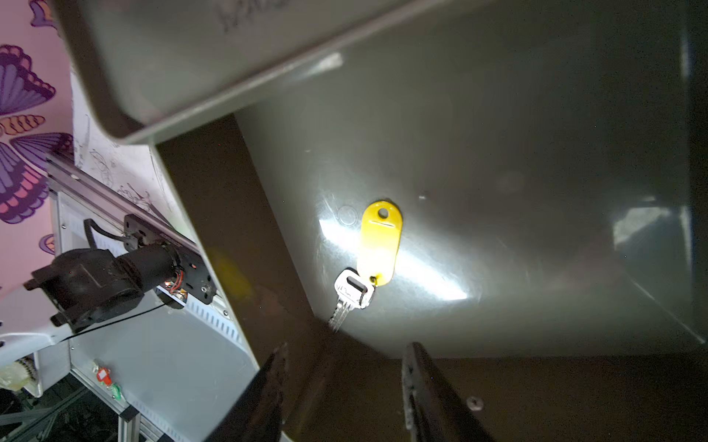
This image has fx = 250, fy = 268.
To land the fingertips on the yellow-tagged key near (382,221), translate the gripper 1.7cm right, 2.5cm up and 5.8cm forward.
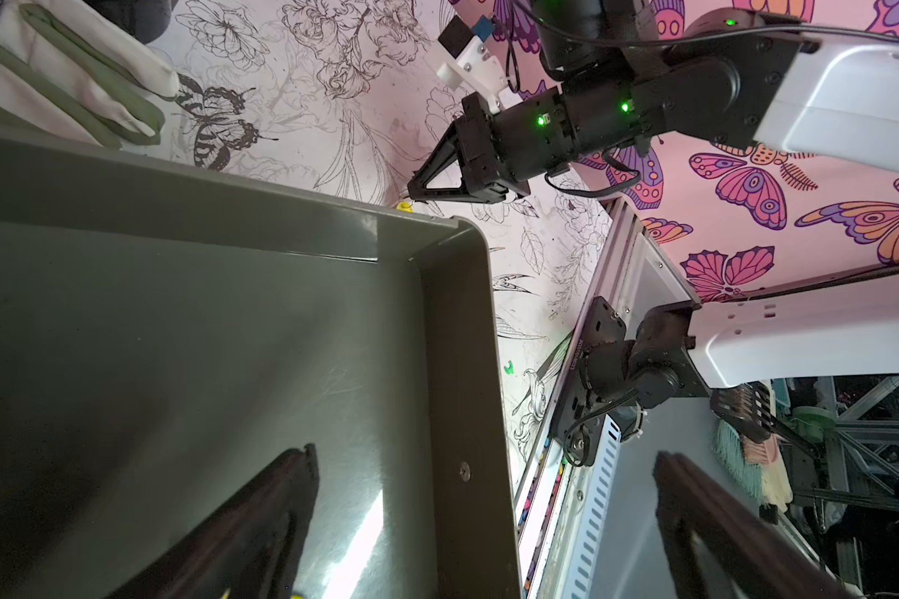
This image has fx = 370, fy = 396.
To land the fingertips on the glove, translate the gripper 26.1cm left, 8.8cm up and 18.9cm forward.
